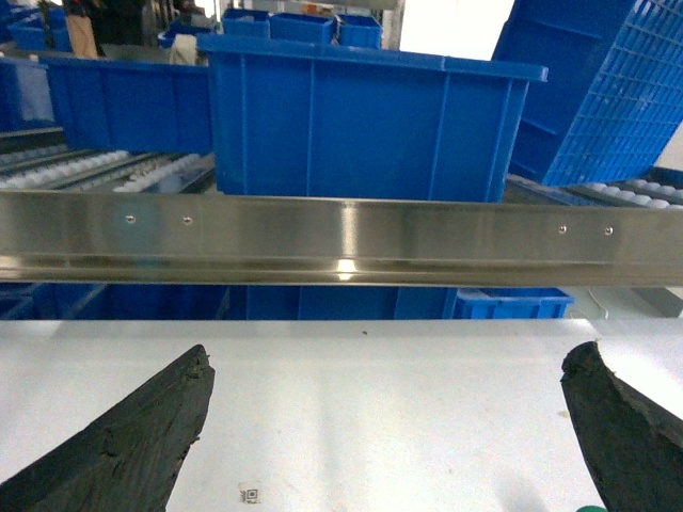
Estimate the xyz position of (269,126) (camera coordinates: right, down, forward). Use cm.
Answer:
(-8.0, -14.0, 42.6)

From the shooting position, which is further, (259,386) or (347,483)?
(259,386)

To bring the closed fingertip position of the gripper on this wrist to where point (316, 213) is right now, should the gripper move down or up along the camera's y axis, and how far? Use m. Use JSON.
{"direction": "up", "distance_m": 0.076}

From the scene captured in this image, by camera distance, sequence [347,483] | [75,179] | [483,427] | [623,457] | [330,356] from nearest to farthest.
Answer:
[623,457] → [347,483] → [483,427] → [330,356] → [75,179]

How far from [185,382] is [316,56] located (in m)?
0.381

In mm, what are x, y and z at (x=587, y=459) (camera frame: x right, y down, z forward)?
(50, 41, 90)

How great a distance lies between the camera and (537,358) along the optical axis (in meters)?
0.518

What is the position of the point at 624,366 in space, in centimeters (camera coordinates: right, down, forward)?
(33.6, 12.3, 51.8)

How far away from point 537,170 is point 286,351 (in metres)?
0.513

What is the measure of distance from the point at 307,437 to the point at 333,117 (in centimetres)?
31.2

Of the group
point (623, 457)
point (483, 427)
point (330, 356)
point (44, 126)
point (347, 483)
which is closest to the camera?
point (623, 457)

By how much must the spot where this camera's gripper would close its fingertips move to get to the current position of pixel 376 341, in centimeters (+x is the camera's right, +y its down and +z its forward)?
(2.3, 7.0, 42.0)

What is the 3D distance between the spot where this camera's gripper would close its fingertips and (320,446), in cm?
32.7

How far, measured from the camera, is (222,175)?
44.6cm

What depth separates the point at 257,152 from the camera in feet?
1.430

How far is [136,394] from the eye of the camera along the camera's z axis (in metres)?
0.080

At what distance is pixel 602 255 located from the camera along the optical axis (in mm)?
508

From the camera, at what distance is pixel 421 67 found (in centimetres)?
40.7

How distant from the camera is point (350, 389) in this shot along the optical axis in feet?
1.487

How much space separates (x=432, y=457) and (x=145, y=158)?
79.5 centimetres

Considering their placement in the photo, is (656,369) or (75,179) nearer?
(656,369)

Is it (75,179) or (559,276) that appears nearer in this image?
(559,276)

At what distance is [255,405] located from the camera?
1.399 ft

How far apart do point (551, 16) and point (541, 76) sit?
297 mm

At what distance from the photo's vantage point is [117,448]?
2.64 inches

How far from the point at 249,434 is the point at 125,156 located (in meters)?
0.691

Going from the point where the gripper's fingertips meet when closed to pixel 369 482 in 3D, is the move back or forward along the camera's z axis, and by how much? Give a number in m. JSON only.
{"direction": "forward", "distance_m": 0.264}
